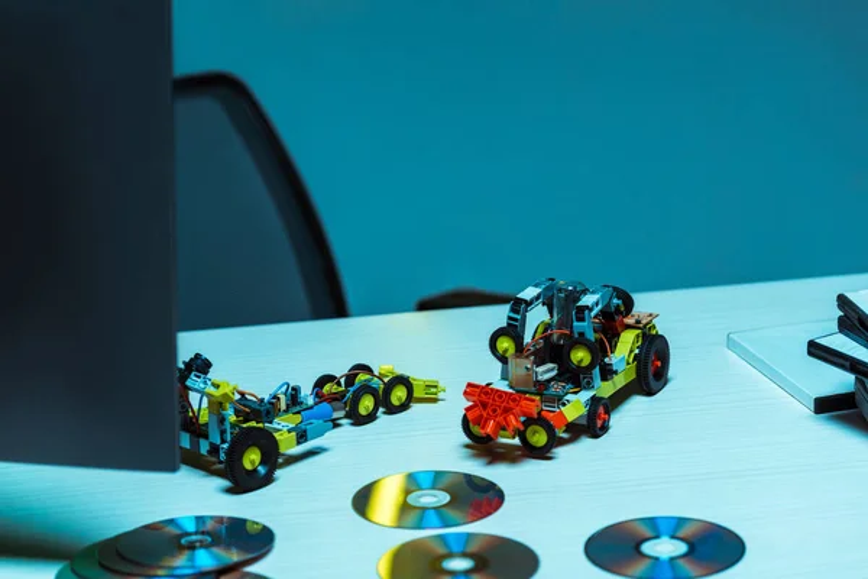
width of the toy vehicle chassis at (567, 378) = 0.5 feet
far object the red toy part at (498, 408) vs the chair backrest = The chair backrest
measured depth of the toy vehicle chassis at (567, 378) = 5.1 feet
